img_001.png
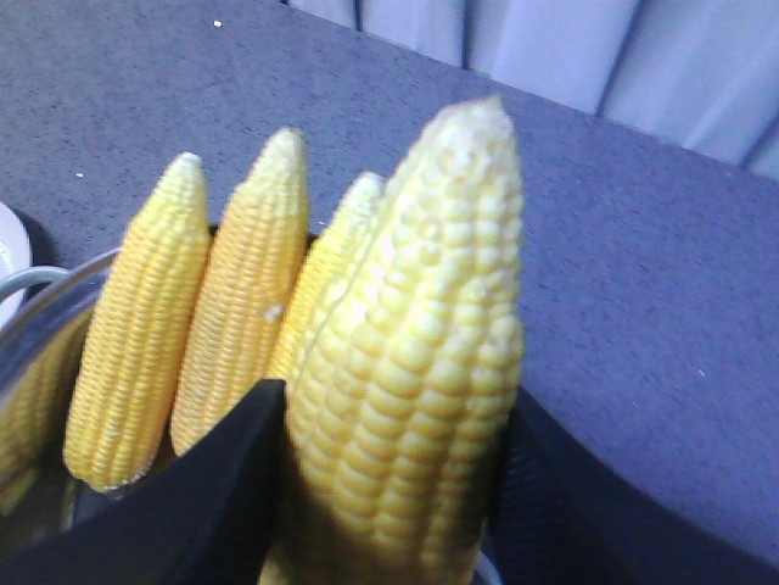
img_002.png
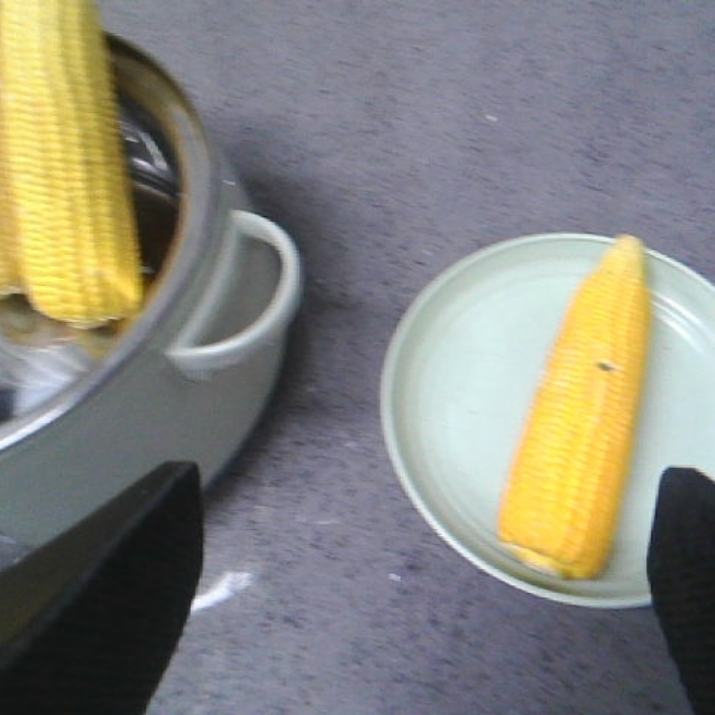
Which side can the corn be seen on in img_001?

Left.

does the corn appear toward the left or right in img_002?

Right.

